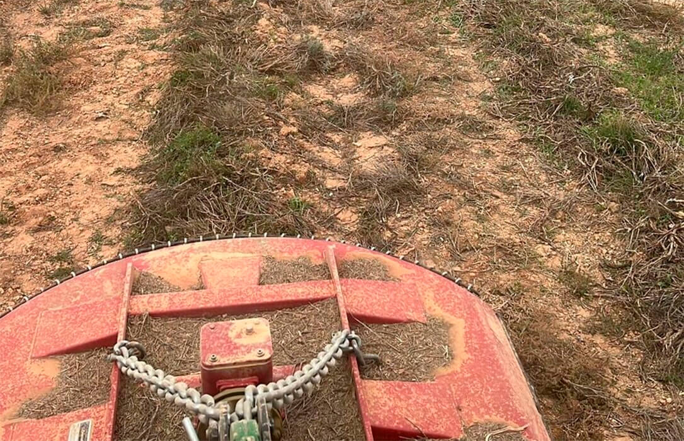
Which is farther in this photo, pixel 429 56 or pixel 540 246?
pixel 429 56

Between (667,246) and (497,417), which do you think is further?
(667,246)

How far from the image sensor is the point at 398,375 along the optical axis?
1.97m

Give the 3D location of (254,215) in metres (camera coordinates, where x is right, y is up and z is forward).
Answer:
(-0.53, 0.03, 3.99)

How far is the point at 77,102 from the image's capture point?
5.10 metres

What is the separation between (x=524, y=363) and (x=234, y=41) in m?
3.71

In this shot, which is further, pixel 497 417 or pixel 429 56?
pixel 429 56

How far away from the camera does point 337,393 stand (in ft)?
6.08

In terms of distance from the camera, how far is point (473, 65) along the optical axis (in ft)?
18.9

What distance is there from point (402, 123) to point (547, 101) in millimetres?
1164

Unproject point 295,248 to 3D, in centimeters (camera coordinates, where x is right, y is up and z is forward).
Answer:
(-17, -10, 239)

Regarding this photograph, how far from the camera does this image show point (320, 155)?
4.65 metres

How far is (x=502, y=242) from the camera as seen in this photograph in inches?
161

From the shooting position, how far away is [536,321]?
359 centimetres

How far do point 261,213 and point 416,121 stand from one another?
161cm

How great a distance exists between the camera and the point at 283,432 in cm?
173

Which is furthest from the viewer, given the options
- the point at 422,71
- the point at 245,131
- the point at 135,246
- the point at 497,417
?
the point at 422,71

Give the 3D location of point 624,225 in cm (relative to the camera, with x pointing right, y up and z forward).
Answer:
(178, -3, 420)

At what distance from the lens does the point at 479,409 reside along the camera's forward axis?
6.31 ft

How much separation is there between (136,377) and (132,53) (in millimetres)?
4511

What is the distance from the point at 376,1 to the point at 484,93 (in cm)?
174

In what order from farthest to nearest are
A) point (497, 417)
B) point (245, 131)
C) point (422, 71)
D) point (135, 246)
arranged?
point (422, 71) > point (245, 131) > point (135, 246) > point (497, 417)

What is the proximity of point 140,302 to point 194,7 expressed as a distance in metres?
4.71
